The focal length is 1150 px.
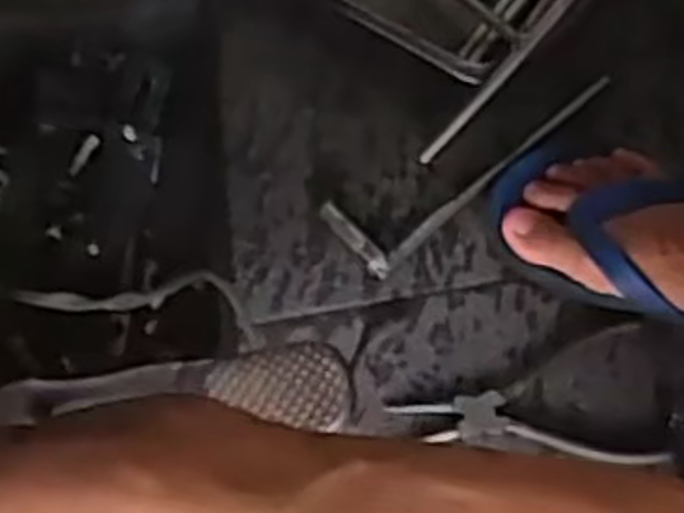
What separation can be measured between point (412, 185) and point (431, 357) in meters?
0.112

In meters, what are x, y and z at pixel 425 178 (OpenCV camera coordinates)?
(0.054, -0.050, 0.735)

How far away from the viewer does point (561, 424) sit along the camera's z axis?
68.2 centimetres

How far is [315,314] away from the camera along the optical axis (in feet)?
2.345

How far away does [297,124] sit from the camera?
759 millimetres

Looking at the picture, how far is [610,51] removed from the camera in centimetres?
75.2

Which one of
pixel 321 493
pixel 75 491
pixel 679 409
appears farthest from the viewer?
pixel 679 409

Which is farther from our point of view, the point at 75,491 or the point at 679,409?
the point at 679,409

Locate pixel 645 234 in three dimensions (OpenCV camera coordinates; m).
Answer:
(0.175, -0.013, 0.652)

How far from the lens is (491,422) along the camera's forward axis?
67.6 centimetres

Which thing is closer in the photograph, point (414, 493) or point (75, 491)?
point (75, 491)

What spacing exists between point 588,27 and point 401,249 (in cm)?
20.3

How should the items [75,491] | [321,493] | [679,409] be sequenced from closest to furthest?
1. [75,491]
2. [321,493]
3. [679,409]

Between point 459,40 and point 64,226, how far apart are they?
28.2 cm

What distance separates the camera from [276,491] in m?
0.244

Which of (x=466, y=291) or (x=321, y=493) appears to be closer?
(x=321, y=493)

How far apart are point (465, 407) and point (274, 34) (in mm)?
275

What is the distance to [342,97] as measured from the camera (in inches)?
29.91

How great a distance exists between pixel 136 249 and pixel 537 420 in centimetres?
26.6

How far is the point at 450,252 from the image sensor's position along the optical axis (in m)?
0.721

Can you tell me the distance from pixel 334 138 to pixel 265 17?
0.301 ft

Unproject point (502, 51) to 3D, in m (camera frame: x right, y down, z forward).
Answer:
(0.102, -0.131, 0.725)

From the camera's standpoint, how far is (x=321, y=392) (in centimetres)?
41.6
